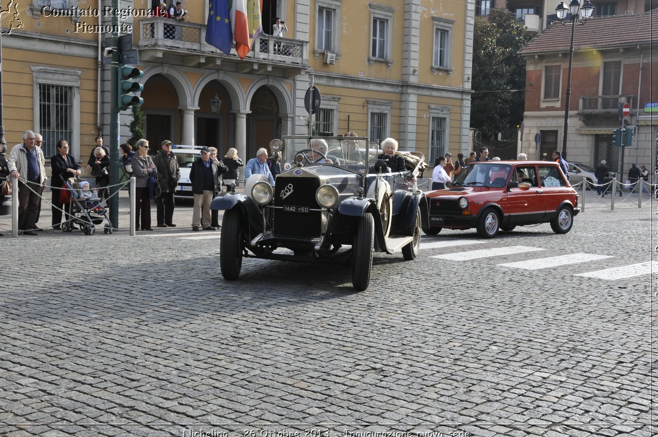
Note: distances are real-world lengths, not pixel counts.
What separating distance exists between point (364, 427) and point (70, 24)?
2173cm

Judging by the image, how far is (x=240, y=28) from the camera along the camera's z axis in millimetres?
24301

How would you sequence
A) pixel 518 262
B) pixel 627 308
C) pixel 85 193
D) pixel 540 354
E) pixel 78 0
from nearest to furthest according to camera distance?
pixel 540 354
pixel 627 308
pixel 518 262
pixel 85 193
pixel 78 0

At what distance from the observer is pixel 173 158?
1547 cm

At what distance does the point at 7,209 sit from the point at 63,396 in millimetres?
12288

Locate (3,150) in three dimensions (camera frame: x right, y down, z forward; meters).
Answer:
(-5.76, -1.20, 13.02)

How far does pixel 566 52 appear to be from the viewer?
4560cm

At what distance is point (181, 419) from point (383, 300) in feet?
12.8

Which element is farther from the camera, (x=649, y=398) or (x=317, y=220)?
(x=317, y=220)

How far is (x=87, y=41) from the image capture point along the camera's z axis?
2330 cm

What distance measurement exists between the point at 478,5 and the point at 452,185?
53323 millimetres

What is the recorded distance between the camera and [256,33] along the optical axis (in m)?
24.4

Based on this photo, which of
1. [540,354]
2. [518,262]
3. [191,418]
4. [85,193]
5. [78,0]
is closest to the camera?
[191,418]

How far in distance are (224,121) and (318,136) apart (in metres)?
21.4

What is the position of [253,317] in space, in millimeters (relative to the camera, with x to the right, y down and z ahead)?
(-706, 927, 6889)

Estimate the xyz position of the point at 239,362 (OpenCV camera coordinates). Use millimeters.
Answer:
(-660, 1060, 5428)

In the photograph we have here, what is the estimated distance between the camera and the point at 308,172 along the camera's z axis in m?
8.82

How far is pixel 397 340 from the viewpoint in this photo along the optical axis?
20.4ft

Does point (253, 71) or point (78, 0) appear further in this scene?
point (253, 71)

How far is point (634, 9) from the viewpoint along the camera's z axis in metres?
57.4

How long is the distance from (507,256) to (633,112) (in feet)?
118

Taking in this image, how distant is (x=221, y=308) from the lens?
7.23 meters

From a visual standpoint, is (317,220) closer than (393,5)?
Yes
